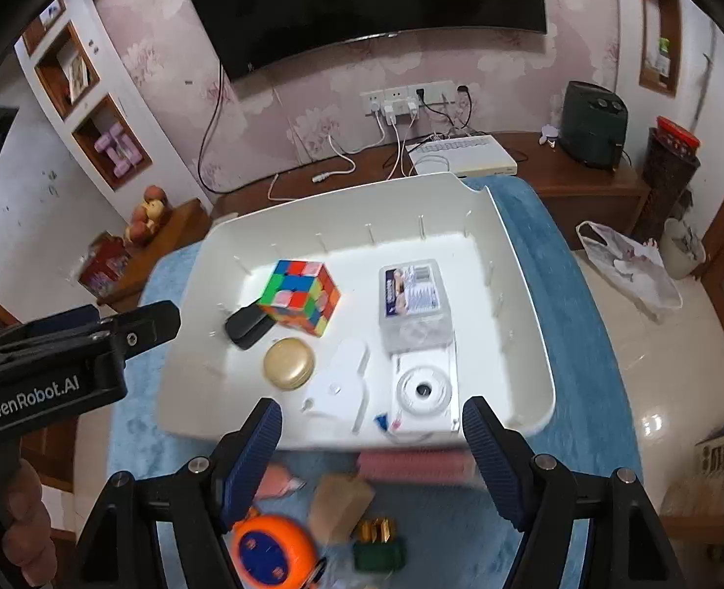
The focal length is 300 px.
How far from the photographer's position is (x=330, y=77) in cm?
85.2

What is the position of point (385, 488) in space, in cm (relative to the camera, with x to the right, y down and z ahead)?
(1.8, 15.9, 21.3)

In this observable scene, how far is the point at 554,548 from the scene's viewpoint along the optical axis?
0.115 feet

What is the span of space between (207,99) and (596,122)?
135.8 centimetres

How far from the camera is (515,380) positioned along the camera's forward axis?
215mm

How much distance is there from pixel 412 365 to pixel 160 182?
4.135 ft

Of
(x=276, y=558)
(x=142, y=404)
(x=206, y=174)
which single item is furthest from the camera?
(x=206, y=174)

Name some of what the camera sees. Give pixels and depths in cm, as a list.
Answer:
- orange disc [274, 554]: 16.7 cm
- blue mat [580, 318]: 24.6 cm

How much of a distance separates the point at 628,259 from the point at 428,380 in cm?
121.7

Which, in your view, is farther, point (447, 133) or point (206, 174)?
point (206, 174)

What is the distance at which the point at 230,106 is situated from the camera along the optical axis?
0.889 metres

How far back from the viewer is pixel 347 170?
1.033 m

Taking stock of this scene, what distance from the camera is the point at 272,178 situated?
1157 millimetres

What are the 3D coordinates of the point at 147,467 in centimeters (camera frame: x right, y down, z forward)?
(-28.1, 21.2, 26.8)

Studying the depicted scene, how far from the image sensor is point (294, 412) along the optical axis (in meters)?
0.269

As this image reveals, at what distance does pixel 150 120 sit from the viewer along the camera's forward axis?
0.781m

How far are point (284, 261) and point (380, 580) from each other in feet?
1.020

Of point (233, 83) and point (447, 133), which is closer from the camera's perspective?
point (233, 83)
